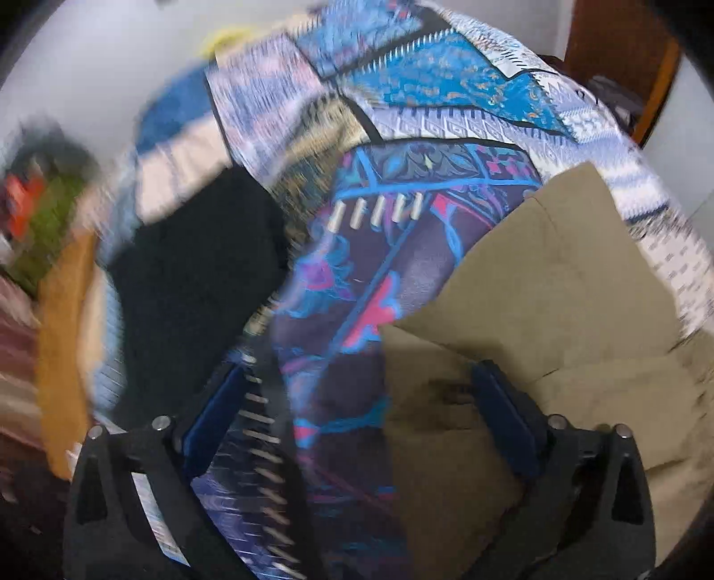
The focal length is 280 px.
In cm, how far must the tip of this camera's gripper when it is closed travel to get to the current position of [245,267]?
11.7

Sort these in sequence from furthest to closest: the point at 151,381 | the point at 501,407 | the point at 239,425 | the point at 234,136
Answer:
1. the point at 234,136
2. the point at 151,381
3. the point at 239,425
4. the point at 501,407

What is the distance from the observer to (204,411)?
69 millimetres

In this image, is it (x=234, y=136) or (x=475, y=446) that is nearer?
(x=475, y=446)

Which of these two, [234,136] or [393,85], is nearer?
[393,85]

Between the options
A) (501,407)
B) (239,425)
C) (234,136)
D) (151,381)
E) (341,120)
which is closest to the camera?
(501,407)

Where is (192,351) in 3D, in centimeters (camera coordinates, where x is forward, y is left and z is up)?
(19.8, 14.1, -5.4)

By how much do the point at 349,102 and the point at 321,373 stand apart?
0.19 m

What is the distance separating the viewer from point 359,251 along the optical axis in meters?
0.12

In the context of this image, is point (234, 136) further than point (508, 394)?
Yes

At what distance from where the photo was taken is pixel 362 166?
4.99 inches

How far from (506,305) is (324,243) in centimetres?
8.2

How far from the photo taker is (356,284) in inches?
4.55

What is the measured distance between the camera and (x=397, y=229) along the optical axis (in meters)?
0.12

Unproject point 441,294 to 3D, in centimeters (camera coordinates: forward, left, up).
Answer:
(11.9, -3.7, -0.3)

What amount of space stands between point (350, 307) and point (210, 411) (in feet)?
0.23

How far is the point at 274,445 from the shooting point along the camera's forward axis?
101 millimetres

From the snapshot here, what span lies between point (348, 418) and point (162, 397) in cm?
20.0

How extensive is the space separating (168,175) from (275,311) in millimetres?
361

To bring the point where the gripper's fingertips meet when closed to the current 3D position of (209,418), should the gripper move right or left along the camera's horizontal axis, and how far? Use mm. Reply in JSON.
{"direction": "left", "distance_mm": 47}

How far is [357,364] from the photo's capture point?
0.11 m

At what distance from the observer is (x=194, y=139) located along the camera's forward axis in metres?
0.32

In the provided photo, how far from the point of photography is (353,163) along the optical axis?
12.8cm

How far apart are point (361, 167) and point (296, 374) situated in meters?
0.10

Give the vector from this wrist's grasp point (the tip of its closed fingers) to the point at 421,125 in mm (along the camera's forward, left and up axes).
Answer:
(16, -40, 136)

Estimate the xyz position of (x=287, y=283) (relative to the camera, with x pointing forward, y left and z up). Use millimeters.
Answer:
(117, 31, 2)

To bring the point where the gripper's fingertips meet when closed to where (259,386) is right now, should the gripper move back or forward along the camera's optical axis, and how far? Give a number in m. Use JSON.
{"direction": "back", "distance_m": 0.026}
